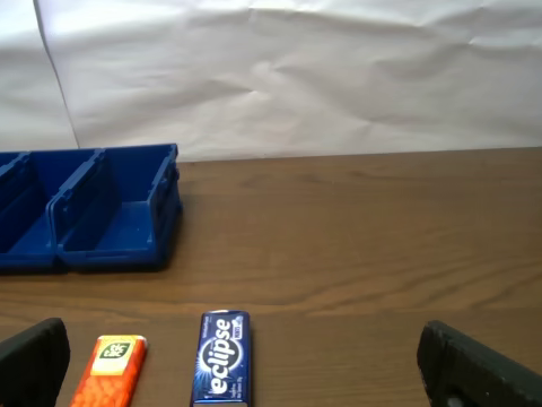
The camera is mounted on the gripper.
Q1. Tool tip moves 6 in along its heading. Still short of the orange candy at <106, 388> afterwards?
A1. no

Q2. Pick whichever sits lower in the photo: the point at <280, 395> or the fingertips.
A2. In the photo, the point at <280, 395> appears lower than the fingertips.

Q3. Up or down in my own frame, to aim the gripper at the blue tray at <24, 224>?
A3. In gripper coordinates, pointing straight at the blue tray at <24, 224> requires the gripper to move down.

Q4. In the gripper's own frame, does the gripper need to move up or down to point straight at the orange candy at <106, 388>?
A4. In the gripper's own frame, the vertical direction toward the orange candy at <106, 388> is down.

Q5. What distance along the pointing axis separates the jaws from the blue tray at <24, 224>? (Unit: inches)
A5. The blue tray at <24, 224>: 12.1 in.

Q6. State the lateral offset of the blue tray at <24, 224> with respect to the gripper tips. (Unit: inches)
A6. Roughly 10.9 in to the left for the blue tray at <24, 224>.

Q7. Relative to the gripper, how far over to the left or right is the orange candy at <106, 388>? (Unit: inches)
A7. 3.8 in to the left.

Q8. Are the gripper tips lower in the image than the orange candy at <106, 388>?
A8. No.

